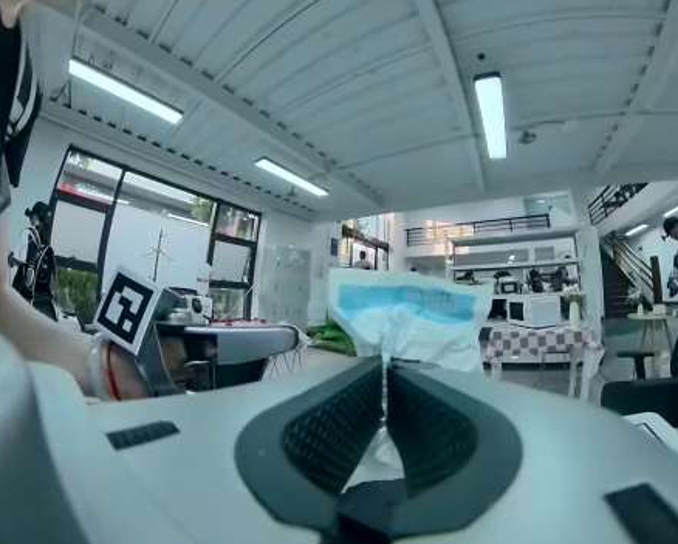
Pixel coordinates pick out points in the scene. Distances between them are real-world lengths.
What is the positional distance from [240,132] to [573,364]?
14.349ft

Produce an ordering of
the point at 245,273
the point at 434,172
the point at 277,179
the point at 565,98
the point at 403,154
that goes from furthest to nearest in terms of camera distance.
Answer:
1. the point at 245,273
2. the point at 277,179
3. the point at 434,172
4. the point at 403,154
5. the point at 565,98

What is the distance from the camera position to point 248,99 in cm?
198.8

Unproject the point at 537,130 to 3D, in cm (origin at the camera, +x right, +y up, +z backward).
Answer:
(222.0, 156.2, -174.2)

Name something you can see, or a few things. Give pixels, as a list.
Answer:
- packet [403,315]

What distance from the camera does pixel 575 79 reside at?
37.60 inches

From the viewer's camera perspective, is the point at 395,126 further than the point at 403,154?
No

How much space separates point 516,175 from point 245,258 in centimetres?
521.6

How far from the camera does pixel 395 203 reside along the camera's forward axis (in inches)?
166.00

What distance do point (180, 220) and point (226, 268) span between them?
124.0cm

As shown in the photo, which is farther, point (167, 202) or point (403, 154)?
point (167, 202)

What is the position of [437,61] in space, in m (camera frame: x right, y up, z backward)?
(0.727, 1.673, -1.295)

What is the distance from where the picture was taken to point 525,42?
86.5cm

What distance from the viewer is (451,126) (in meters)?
2.056

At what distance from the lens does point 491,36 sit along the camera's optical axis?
0.933 metres

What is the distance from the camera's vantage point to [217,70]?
62.39 inches

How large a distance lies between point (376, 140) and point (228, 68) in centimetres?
179.8

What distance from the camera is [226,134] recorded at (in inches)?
102.35
